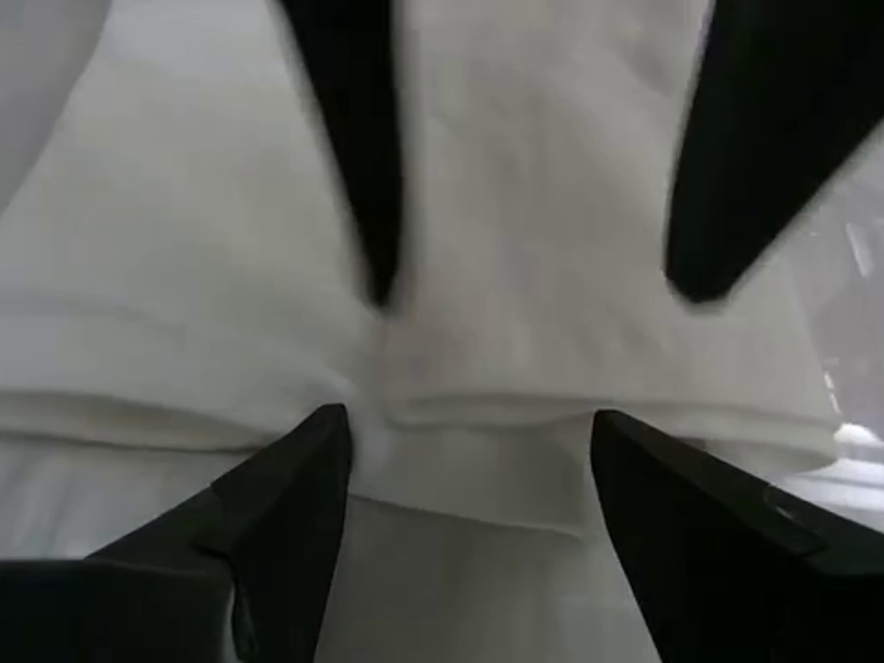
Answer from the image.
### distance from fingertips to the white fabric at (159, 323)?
approx 64 mm

